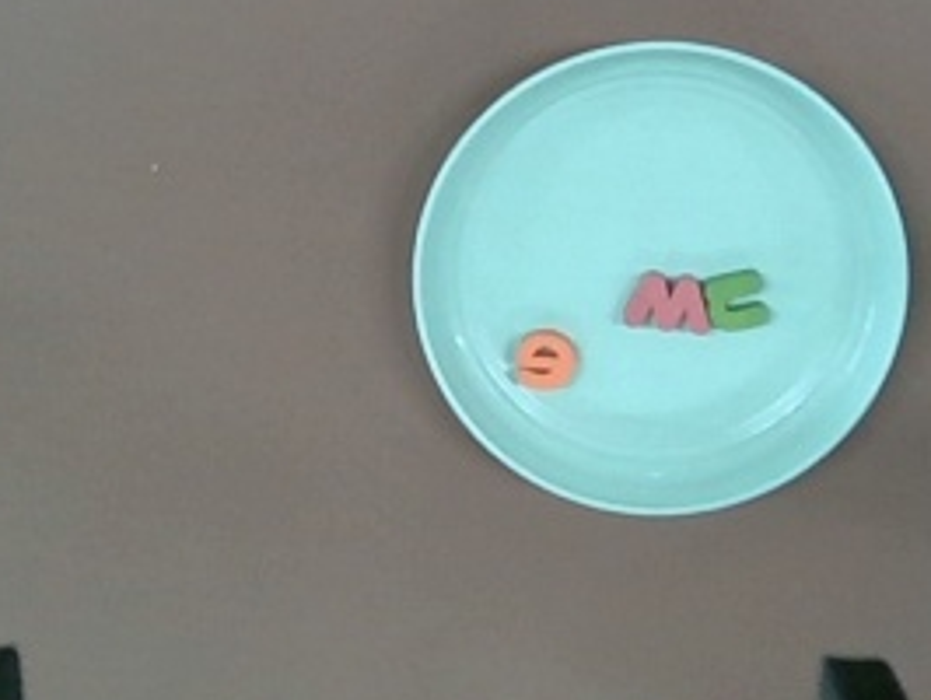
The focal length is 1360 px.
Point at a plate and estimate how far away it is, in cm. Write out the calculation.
Position in the image: (691, 169)
Endpoints: (414, 278), (908, 278)
Apparent size = 908 − 414 = 494 px
Actual size ≈ 19.9 cm
Depth = focal length × actual size ÷ apparent size = 1360 × 19.9 ÷ 494 = 54.8 cm
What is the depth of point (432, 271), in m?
0.557
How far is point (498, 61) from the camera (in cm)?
55.5
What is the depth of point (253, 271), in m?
0.583
